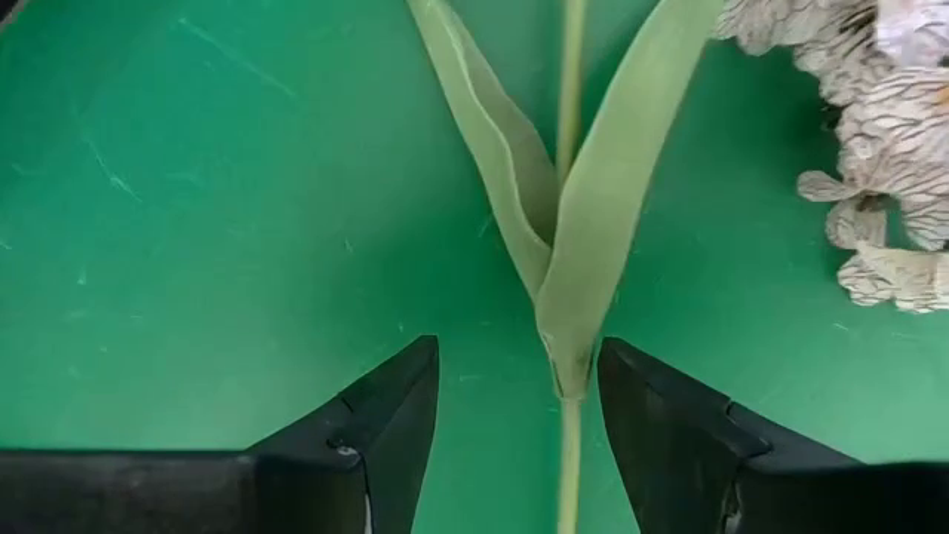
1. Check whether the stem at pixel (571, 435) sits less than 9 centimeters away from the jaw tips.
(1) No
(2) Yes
2
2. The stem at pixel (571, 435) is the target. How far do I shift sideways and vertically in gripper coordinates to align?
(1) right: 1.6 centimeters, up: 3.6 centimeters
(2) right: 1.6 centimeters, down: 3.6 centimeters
2
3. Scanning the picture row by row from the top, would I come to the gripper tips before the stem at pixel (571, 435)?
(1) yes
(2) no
1
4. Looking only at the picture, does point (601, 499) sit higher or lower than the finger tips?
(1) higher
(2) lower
2
